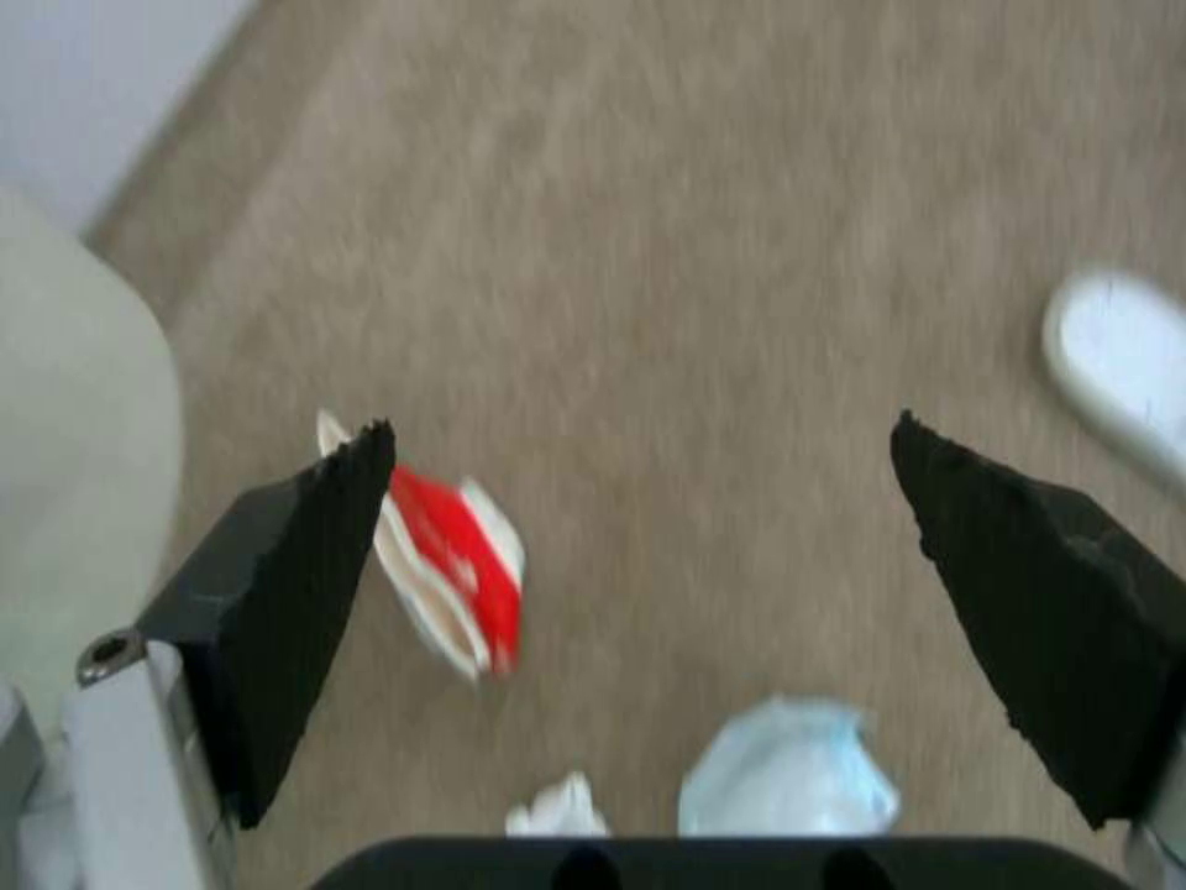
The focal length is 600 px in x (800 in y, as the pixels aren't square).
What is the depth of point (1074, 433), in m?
0.371
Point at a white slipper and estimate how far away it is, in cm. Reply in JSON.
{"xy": [1113, 331], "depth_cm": 36.7}
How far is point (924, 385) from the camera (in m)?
0.399
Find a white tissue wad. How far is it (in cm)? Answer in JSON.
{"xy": [788, 770], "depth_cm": 31.5}
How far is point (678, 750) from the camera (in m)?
0.350
